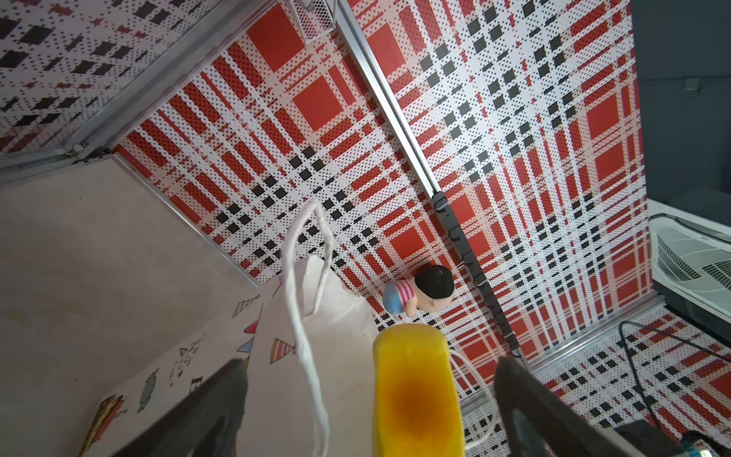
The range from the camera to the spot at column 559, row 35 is 49.4 centimeters.
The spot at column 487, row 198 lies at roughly 61.8 centimeters from the camera.
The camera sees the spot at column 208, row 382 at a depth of 8.1 centimeters.
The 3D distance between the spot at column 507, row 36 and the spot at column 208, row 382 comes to 63.5 centimeters.
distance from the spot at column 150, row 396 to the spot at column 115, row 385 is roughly 13.0 centimeters
